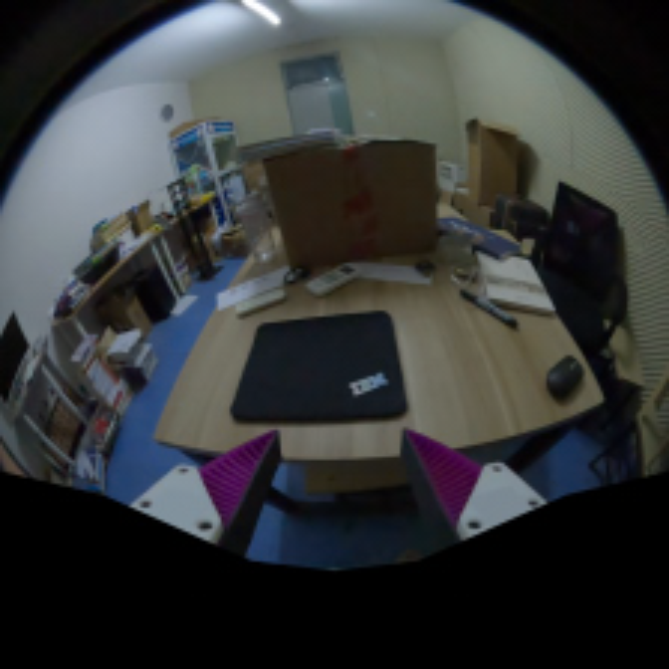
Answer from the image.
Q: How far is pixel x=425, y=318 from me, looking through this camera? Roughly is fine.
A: 46 centimetres
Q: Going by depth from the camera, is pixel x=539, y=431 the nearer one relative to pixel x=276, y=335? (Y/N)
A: Y
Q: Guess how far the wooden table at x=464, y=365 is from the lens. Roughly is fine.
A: 37 centimetres
